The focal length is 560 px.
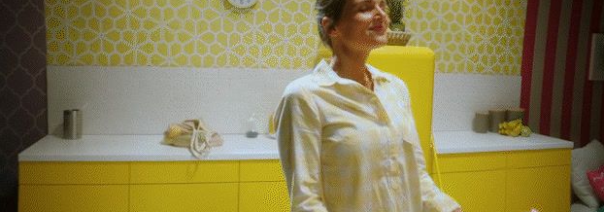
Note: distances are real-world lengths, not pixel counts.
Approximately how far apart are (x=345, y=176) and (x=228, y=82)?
2464mm

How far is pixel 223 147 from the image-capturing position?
313 centimetres

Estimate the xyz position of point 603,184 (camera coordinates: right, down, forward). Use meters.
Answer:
(1.97, 0.51, 3.71)

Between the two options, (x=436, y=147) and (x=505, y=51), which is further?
(x=505, y=51)

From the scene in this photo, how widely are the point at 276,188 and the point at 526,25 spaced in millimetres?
2405

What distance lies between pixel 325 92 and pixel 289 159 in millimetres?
174

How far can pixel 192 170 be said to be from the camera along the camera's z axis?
2910 mm

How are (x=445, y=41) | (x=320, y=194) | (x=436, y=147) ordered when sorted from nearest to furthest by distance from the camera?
(x=320, y=194), (x=436, y=147), (x=445, y=41)

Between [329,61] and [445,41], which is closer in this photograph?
[329,61]

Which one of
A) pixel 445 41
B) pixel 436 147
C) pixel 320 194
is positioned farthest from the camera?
pixel 445 41

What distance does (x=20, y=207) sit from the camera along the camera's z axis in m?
2.77

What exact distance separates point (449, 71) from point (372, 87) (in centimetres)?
281

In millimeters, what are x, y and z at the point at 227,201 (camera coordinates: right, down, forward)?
(-396, 509, 2975)

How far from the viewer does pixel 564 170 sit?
366cm

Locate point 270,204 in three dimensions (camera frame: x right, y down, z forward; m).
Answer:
(-0.17, 0.53, 3.01)

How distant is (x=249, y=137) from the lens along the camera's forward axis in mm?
3502

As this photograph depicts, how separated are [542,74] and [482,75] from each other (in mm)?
509

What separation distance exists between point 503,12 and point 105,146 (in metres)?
2.94

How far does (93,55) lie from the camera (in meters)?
3.44

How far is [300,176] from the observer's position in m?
1.16

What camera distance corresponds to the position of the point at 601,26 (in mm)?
4401

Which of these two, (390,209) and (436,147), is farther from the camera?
(436,147)

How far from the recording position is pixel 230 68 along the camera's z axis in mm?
3616
